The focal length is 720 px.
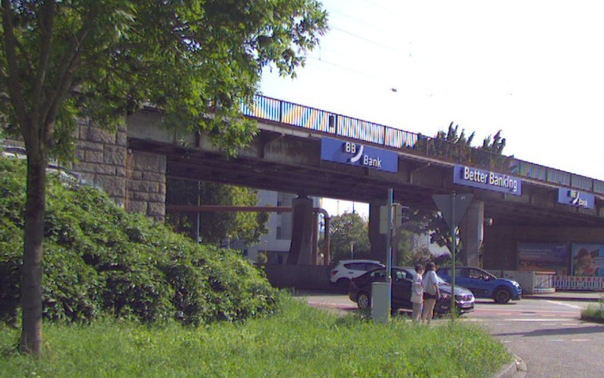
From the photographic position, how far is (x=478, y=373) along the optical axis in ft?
30.6

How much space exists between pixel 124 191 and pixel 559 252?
4033 cm

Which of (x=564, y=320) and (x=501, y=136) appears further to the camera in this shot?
(x=501, y=136)

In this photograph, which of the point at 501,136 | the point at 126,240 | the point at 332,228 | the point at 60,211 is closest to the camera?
the point at 126,240

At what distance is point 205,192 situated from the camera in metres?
58.7

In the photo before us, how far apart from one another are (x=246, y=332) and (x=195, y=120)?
120 inches

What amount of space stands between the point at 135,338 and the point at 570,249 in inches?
1978

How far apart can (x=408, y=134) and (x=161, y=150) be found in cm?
1210

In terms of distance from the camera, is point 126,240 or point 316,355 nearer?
point 316,355

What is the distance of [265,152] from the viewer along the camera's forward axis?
95.3 ft

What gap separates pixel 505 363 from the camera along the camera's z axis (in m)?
10.7

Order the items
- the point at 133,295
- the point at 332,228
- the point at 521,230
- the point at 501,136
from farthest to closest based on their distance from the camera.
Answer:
the point at 501,136
the point at 332,228
the point at 521,230
the point at 133,295

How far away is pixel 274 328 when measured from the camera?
38.5 ft

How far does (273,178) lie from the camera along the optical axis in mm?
37933

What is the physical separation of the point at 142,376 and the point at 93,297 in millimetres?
3494

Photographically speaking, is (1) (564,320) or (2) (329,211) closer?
(1) (564,320)

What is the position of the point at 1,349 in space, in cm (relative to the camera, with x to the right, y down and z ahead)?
(-336, 173, 788)

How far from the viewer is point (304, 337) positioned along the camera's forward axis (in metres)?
10.9

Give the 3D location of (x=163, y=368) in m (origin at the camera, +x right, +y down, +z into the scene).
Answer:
(-1.51, 1.87, 7.68)

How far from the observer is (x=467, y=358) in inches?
383

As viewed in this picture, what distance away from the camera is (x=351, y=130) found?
31.5 meters

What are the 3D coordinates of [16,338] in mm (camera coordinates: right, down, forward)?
(-3267, 1630, 8057)

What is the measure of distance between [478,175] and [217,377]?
31.7m
